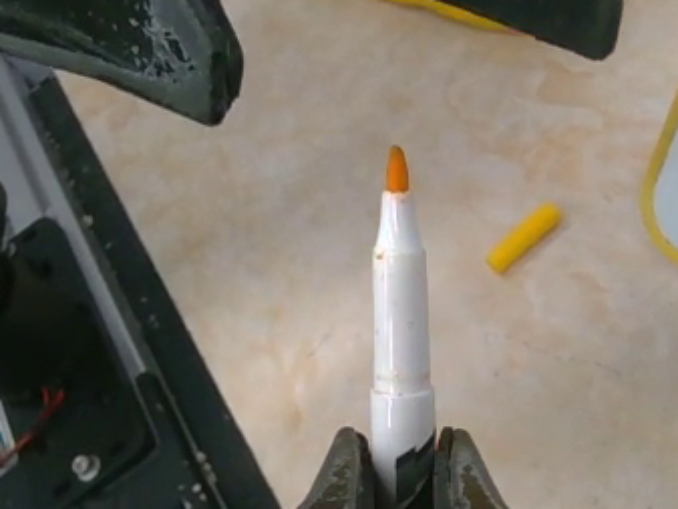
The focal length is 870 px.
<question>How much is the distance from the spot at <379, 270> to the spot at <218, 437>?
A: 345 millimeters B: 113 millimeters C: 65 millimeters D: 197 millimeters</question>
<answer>A</answer>
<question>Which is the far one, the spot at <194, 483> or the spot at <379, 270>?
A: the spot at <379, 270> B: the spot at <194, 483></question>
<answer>B</answer>
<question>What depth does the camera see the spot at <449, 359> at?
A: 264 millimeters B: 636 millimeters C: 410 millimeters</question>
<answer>C</answer>
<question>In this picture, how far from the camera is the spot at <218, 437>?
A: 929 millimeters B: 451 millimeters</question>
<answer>B</answer>
